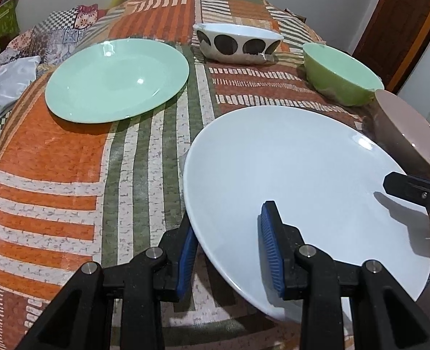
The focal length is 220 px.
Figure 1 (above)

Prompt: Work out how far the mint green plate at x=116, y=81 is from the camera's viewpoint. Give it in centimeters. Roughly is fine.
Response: about 23cm

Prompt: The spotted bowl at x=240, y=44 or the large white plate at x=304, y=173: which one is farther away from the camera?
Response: the spotted bowl

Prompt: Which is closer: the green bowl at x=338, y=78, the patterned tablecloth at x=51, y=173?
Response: the patterned tablecloth

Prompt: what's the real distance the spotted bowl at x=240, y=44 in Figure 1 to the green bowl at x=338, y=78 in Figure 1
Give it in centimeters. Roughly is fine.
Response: about 14cm

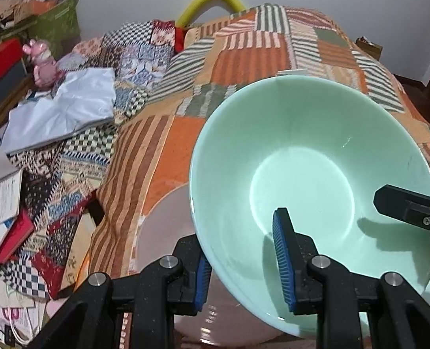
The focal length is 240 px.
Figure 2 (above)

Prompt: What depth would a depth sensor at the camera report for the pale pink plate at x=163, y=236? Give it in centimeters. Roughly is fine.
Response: about 19cm

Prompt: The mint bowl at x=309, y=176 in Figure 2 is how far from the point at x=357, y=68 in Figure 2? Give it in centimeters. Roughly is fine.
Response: about 57cm

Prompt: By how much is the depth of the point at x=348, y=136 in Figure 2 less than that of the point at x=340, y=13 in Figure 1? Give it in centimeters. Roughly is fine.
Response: 130cm

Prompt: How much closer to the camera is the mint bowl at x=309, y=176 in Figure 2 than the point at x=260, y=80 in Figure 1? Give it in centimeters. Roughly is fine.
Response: 11cm

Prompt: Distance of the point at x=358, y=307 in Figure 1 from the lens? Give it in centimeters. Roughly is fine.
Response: about 6cm

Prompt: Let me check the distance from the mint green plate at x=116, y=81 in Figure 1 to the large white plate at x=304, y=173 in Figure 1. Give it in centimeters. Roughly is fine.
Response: about 23cm

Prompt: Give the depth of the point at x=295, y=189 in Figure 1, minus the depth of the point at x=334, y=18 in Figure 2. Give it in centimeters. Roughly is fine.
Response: -118cm

